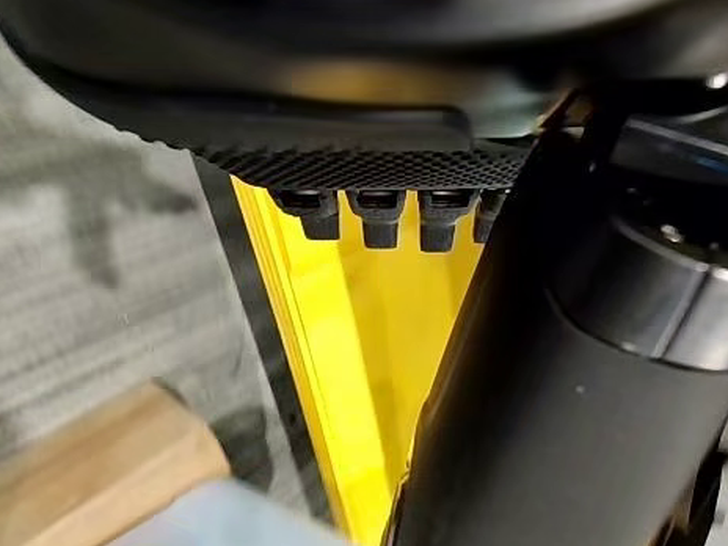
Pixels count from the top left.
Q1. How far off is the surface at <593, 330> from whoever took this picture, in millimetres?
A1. Depth: 61 mm.

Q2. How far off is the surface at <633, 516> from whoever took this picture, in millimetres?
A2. Depth: 72 mm.

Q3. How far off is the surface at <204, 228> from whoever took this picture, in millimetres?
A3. Depth: 787 mm.

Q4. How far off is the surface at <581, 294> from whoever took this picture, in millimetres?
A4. Depth: 61 mm.

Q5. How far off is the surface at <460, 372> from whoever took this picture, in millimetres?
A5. Depth: 82 mm.

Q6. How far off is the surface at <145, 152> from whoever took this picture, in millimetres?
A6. Depth: 708 mm.

